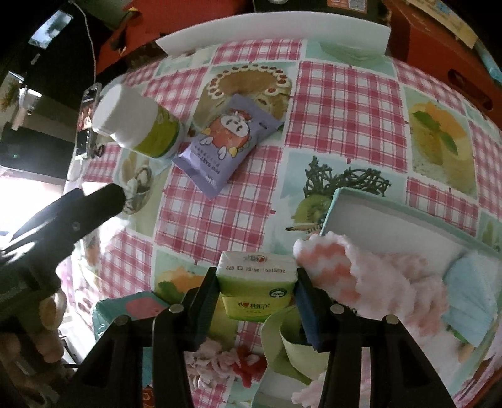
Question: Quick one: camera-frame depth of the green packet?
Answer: Approximately 10 cm

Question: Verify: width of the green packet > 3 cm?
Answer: Yep

